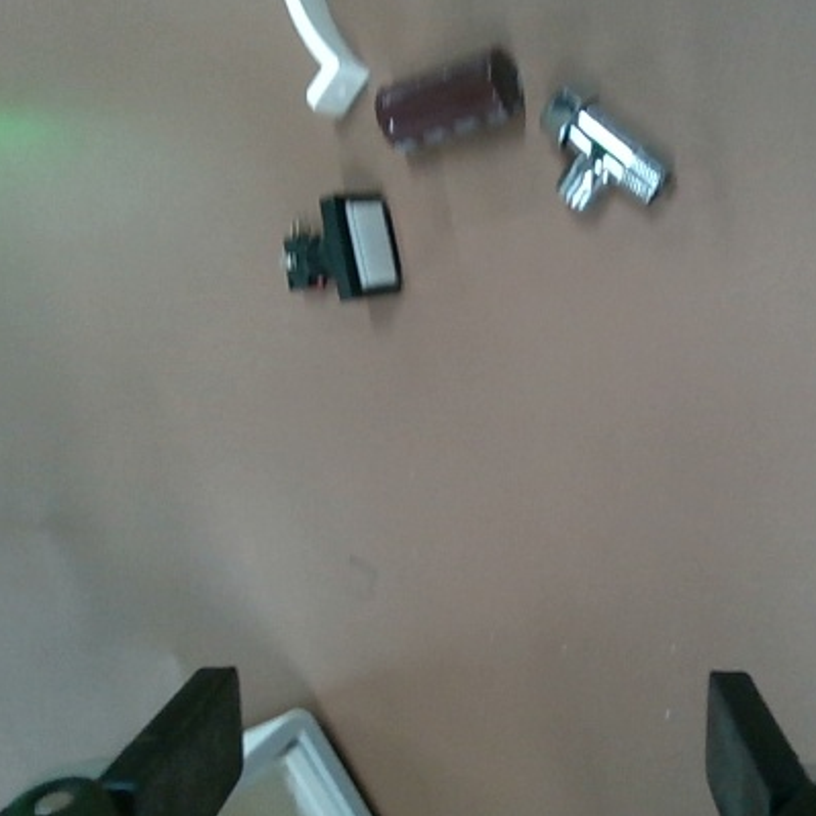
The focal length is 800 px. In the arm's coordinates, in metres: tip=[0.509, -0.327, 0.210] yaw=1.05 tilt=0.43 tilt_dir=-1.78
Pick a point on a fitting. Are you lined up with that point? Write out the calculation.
Fitting: pixel (604, 146)
Going straight down, the gripper lands at: (692, 456)
Error right in the picture ≈ -0.035 m
Error up in the picture ≈ 0.134 m
Picture right, in the arm's axes = (cos(yaw), sin(yaw)) = (cos(1.05), sin(1.05)) = (0.498, 0.867)
Picture up, in the arm's axes = (-sin(yaw), cos(yaw)) = (-0.867, 0.498)
Move = error right × picture right + error up × picture up = -0.035 × (0.498, 0.867) + 0.134 × (-0.867, 0.498) = (-0.134, 0.036) m
New position = tip + move = (0.509, -0.327) + (-0.134, 0.036) = (0.375, -0.291) m
Length of the move = √((-0.134)² + 0.036²) = 0.139 m
Lined up (within 0.02 m)? 0.139 ≥ 0.02, so no
